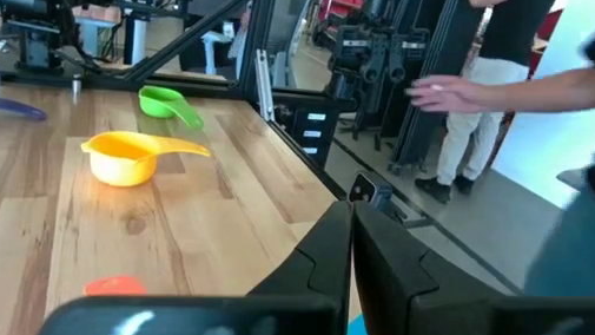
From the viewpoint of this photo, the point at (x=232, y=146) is 60 cm away.
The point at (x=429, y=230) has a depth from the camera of 241 cm.
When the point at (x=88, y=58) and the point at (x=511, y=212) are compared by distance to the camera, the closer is the point at (x=88, y=58).
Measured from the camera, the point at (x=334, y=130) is 95 cm away.
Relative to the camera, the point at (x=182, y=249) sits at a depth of 36 cm.
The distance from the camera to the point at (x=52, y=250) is 33 cm.
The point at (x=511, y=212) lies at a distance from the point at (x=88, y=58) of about 306 cm.
